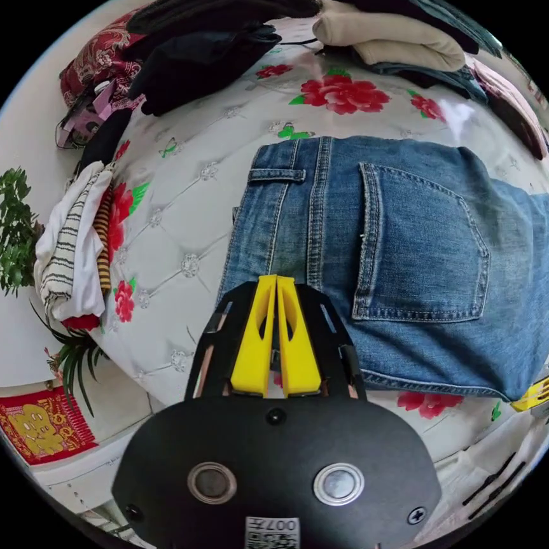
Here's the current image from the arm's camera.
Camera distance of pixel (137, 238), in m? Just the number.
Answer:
0.255
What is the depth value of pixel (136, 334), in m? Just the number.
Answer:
0.239
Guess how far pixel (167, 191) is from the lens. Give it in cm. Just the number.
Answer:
24.3
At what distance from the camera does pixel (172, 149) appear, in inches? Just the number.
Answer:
10.0
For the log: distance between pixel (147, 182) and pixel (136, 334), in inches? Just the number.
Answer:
10.8
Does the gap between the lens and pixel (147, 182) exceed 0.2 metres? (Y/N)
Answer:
Y
